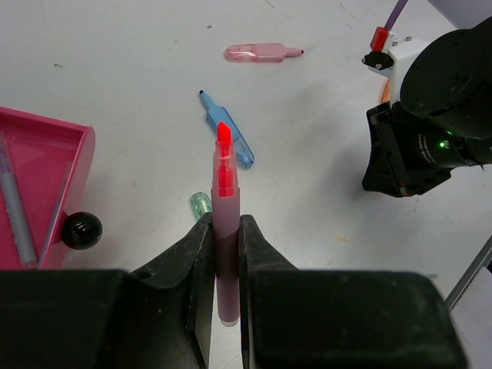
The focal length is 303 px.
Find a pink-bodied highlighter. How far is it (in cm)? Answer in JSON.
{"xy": [224, 193], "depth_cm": 10.9}
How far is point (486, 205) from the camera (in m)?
0.430
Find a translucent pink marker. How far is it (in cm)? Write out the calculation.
Location: (257, 52)
Edge pixels: (224, 52), (303, 52)
Size in pixels = 303 - 224 = 79 px
True size: about 11.7 cm
Depth = focal length * true size / size in pixels = 303 * 11.7 / 79 = 44.9 cm
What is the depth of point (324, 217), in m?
0.376
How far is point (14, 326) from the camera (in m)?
0.031
